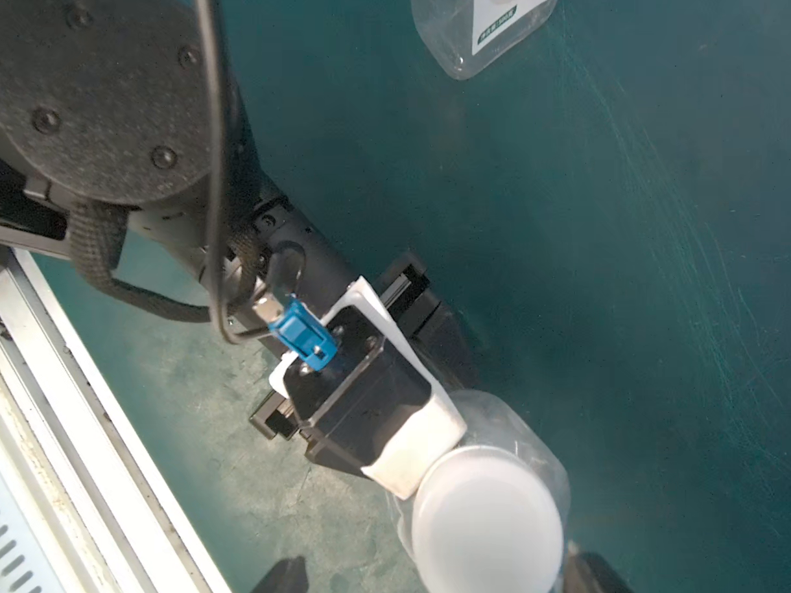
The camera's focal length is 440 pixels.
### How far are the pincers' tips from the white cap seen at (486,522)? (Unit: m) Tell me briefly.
roughly 0.028 m

